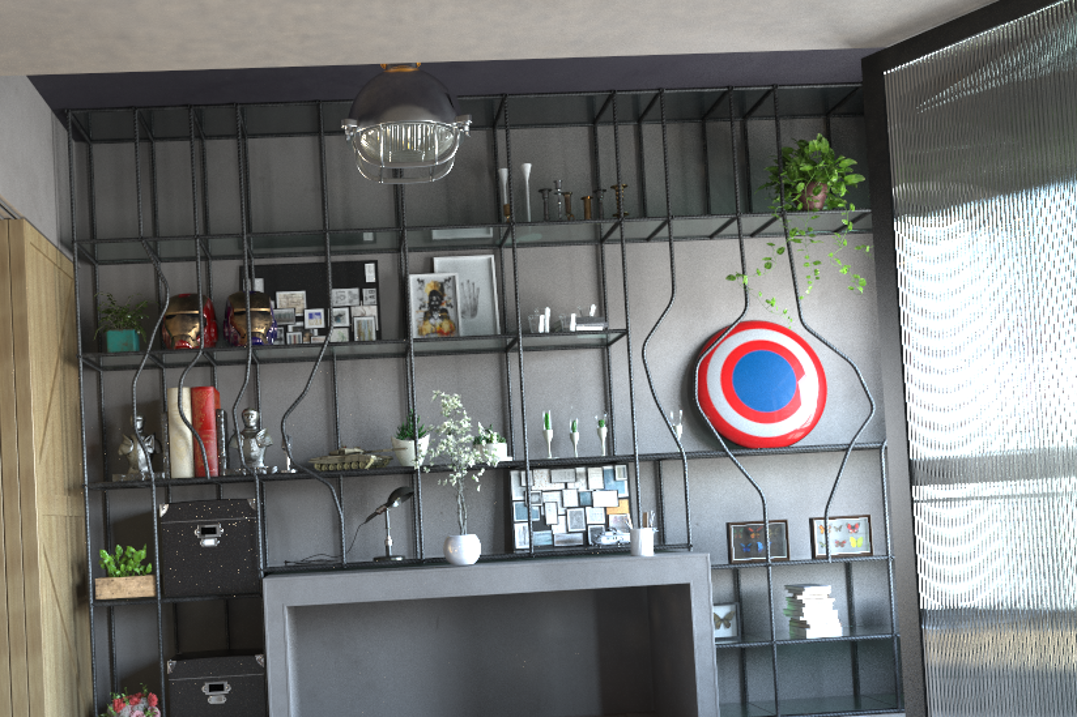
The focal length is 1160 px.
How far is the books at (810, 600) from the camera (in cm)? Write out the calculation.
Edge pixels: (786, 601), (833, 600)
Physical size ~ 24.6 cm
Apparent size = sqrt((833 - 786)**2 + (601 - 600)**2) = 47 px
Depth = focal length * physical size / apparent size = 1160 * 24.6 / 47 = 607.1 cm
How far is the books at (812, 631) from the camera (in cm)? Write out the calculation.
Edge pixels: (789, 632), (842, 630)
Physical size ~ 27.8 cm
Apparent size = sqrt((842 - 789)**2 + (632 - 630)**2) = 53 px
Depth = focal length * physical size / apparent size = 1160 * 27.8 / 53 = 608.5 cm
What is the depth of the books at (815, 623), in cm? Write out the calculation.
Edge pixels: (790, 623), (840, 621)
Physical size ~ 26.2 cm
Apparent size = sqrt((840 - 790)**2 + (623 - 621)**2) = 50 px
Depth = focal length * physical size / apparent size = 1160 * 26.2 / 50 = 607.8 cm
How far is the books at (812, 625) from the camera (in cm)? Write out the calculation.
Edge pixels: (789, 624), (840, 624)
Physical size ~ 27.3 cm
Apparent size = 840 - 789 = 51 px
Depth = focal length * physical size / apparent size = 1160 * 27.3 / 51 = 620.9 cm
